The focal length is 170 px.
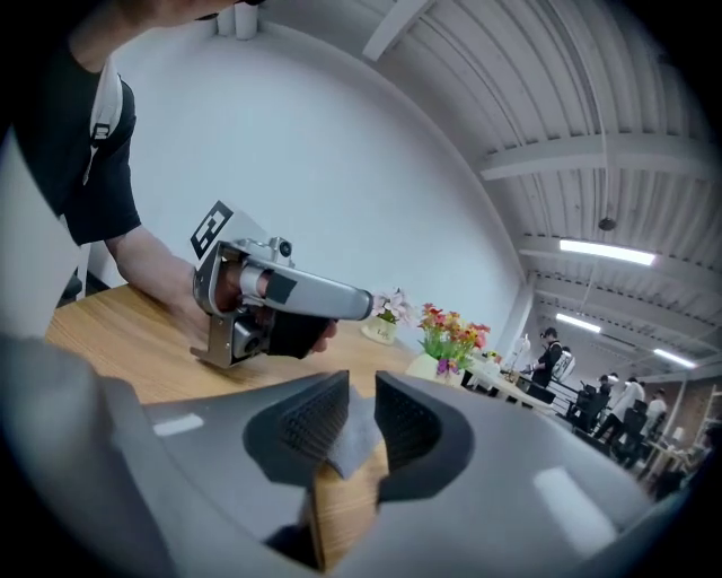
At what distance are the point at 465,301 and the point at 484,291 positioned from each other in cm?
49.9

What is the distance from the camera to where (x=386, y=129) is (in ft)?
3.81

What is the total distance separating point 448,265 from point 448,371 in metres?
1.69

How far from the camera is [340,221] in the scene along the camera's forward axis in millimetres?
1163

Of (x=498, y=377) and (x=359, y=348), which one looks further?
(x=498, y=377)

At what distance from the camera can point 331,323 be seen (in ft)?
0.51

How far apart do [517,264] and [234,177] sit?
4184 millimetres

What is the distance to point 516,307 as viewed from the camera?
2813 millimetres

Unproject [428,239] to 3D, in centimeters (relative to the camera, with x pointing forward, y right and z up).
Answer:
(154.4, 62.8, 45.1)

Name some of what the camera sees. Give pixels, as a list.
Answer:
- cloth (349, 440)

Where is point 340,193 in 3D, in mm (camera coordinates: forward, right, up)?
(1121, -159, 665)

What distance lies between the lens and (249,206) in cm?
88.6

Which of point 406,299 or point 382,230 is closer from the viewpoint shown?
point 406,299

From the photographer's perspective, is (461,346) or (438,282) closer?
(461,346)

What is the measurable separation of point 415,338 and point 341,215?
4.688 ft

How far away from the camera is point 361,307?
12.3 cm

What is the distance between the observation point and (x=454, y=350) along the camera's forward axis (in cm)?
30.2

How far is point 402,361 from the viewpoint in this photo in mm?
462
